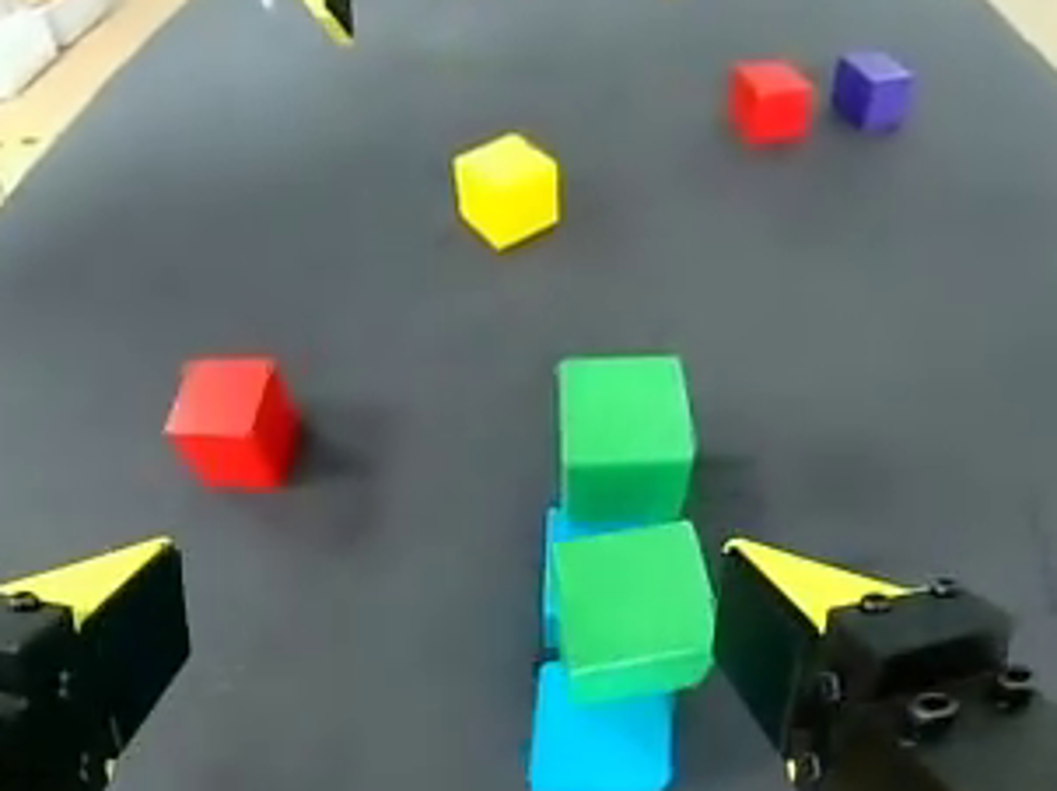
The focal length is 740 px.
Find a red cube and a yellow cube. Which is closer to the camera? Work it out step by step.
Red cube: pixel (232, 425), depth ≈ 21.1 cm
Yellow cube: pixel (505, 180), depth ≈ 28.6 cm
Comparison: 21.1 < 28.6
Closer to the camera: red cube
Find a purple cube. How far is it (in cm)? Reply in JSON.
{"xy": [869, 82], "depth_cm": 32.3}
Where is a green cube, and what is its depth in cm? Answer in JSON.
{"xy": [631, 589], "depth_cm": 13.5}
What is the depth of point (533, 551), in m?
0.21
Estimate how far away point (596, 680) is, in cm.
12.7
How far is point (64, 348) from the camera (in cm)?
28.7
